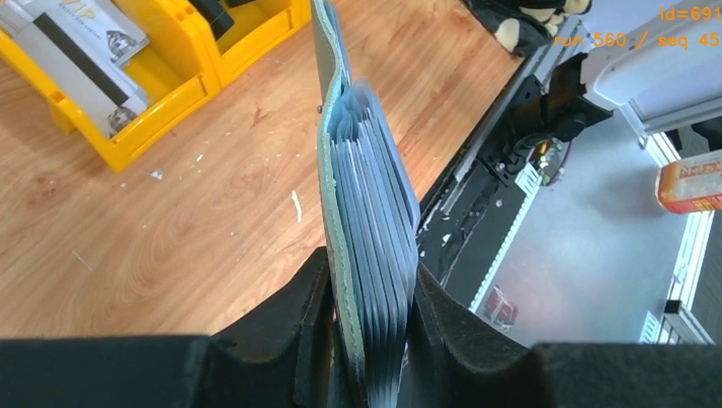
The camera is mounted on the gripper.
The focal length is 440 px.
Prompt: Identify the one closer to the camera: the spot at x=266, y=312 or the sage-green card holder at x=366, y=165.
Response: the spot at x=266, y=312

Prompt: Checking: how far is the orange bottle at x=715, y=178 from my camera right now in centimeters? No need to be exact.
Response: ~74 cm

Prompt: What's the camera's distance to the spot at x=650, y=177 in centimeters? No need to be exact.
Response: ~84 cm

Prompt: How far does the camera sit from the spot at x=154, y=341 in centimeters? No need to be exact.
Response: ~3 cm

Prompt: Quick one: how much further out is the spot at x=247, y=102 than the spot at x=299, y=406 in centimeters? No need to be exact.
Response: ~39 cm

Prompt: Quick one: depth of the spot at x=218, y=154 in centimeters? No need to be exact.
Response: ~43 cm

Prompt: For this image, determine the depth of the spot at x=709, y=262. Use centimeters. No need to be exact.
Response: ~270 cm

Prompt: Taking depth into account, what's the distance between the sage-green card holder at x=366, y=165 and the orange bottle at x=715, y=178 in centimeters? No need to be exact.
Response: ~88 cm

